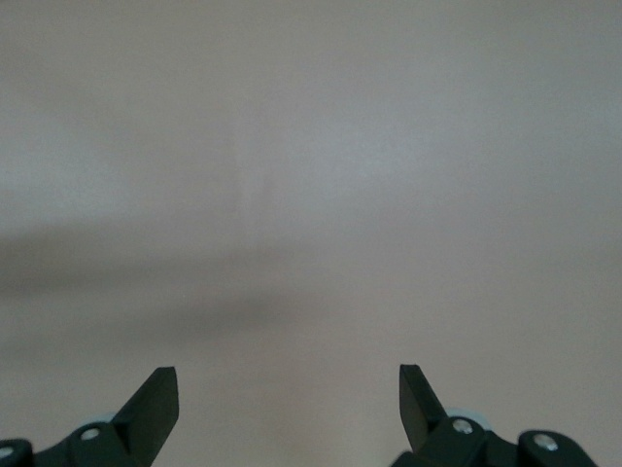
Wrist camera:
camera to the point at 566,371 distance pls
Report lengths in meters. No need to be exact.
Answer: 0.64 m
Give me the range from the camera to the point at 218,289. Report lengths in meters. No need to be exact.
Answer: 0.62 m
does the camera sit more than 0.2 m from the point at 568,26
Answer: Yes
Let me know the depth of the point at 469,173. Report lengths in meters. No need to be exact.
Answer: 0.61 m
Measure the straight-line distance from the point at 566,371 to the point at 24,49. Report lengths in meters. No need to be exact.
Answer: 1.03 m
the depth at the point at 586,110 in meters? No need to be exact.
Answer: 0.60 m
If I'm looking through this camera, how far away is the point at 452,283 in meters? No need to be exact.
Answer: 0.62 m
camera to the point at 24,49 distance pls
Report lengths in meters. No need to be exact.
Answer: 0.58 m
